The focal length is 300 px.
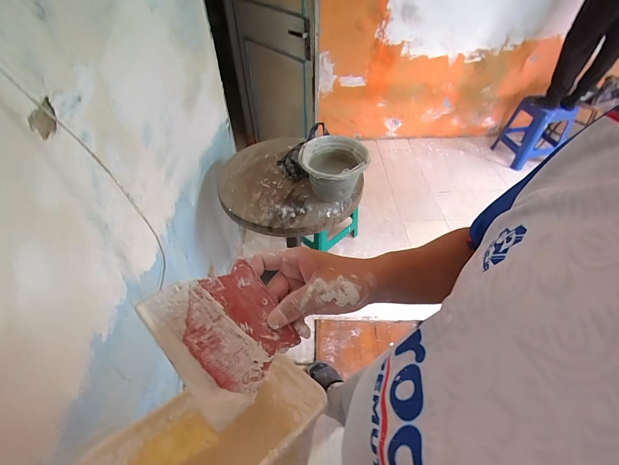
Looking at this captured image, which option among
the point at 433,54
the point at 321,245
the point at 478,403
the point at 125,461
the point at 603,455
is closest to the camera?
the point at 603,455

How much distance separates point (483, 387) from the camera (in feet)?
0.662

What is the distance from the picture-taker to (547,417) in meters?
0.159

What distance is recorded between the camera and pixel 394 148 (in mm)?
2786

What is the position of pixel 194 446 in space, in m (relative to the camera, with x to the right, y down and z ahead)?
(-0.121, 0.225, 0.317)

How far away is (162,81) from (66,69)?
70.9cm

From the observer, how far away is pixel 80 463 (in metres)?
0.235

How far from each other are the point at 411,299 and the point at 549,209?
0.192m

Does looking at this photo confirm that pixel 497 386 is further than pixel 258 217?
No

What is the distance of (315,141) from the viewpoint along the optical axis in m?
1.135

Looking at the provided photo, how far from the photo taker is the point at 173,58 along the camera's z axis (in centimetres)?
119.9

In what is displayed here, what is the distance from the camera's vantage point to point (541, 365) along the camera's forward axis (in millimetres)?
171

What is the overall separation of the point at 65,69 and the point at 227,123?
126.4 centimetres

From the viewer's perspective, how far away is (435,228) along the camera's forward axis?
2065 millimetres

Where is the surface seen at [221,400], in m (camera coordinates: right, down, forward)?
(-0.072, 0.139, 0.249)

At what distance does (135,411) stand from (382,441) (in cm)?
64.8

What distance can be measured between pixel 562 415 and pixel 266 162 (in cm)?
131.1

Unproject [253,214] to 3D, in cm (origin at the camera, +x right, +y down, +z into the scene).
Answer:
(-21.1, -6.6, 112.6)

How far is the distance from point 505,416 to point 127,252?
0.816m

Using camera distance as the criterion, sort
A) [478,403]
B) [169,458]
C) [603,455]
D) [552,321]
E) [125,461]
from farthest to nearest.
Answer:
[169,458]
[125,461]
[478,403]
[552,321]
[603,455]

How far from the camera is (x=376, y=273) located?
33.2 centimetres

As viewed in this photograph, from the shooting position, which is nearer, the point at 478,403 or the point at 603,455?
the point at 603,455

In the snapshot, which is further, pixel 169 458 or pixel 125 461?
pixel 169 458
